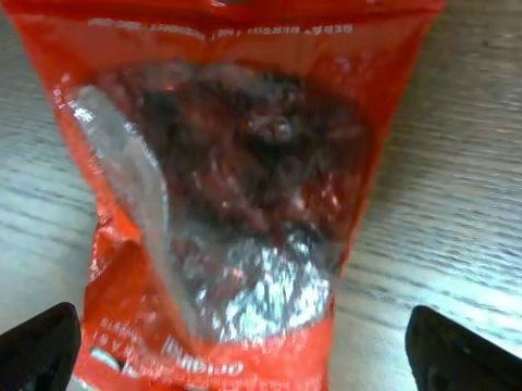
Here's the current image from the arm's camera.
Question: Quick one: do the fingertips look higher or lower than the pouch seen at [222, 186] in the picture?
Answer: lower

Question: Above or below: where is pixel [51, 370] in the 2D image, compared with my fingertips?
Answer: below

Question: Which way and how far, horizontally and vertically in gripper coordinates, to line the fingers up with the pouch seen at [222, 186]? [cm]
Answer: 0.5 cm left, 3.3 cm up

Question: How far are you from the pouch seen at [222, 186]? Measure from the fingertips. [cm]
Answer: 3.7 cm

